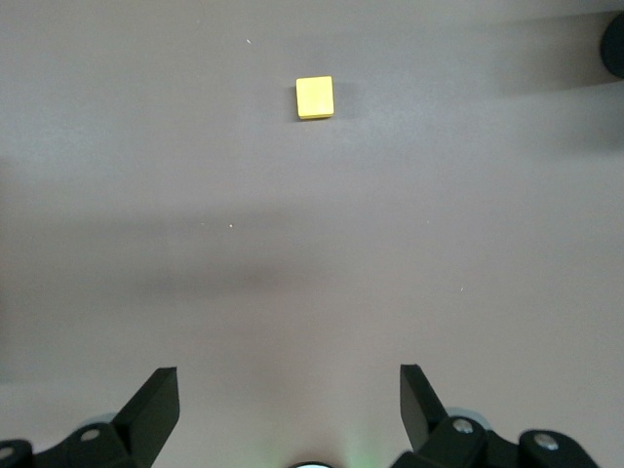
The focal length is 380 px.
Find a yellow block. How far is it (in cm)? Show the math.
Pixel: (315, 92)
Endpoints: (313, 77), (316, 118)
Span in pixels = √((316 - 313)² + (118 - 77)²) = 41 px
Real span ≈ 5.5 cm
Depth = focal length · real span / span in pixels = 380 · 5.5 / 41 = 51.0 cm
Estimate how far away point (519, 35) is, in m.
0.54
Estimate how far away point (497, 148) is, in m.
0.58
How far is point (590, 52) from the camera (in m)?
0.55
